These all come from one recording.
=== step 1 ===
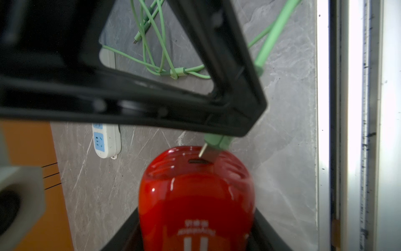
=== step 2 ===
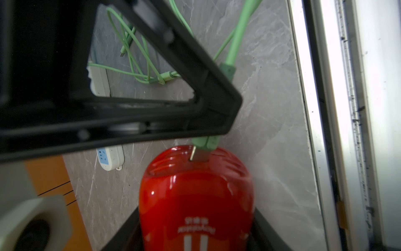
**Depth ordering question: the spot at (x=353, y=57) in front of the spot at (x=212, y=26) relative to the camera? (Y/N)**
Y

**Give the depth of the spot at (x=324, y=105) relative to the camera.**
Close to 4.9 inches.

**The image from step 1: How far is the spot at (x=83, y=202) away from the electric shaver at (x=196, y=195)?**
20.8 inches or so.

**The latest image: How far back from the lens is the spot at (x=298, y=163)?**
Approximately 5.5 inches.

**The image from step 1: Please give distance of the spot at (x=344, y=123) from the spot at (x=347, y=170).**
The distance is about 1.6 inches.

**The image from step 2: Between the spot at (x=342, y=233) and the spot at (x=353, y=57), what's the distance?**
About 6.0 inches.

